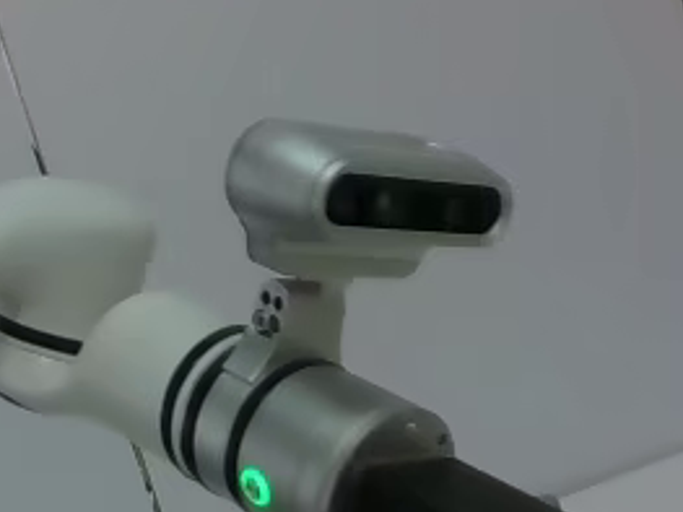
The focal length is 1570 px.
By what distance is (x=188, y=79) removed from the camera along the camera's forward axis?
0.914 metres

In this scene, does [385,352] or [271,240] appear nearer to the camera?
[271,240]

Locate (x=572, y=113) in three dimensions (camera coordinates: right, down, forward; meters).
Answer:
(0.139, -0.085, 0.983)

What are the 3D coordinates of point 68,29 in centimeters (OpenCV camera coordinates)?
(-15.4, -12.8, 89.3)

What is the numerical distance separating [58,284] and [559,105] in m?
0.461

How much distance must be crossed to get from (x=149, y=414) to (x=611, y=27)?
51.7 centimetres

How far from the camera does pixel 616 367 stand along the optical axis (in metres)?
0.998

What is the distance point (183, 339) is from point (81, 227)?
0.065m

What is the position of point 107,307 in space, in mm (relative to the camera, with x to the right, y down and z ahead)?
(-91, 20, 609)

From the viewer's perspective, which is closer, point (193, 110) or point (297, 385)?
point (297, 385)

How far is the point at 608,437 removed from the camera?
99.7cm

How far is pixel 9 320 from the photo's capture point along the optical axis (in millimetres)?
611

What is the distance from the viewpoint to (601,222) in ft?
3.252

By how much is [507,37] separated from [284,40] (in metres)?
0.138

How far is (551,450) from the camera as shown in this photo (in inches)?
38.84

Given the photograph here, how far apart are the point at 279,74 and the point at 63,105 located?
12.8 centimetres

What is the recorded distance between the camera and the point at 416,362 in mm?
960

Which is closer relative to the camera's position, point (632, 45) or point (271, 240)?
point (271, 240)

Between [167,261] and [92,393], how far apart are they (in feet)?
1.065

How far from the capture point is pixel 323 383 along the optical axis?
1.768ft

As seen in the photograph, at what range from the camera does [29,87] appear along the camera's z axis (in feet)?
2.912
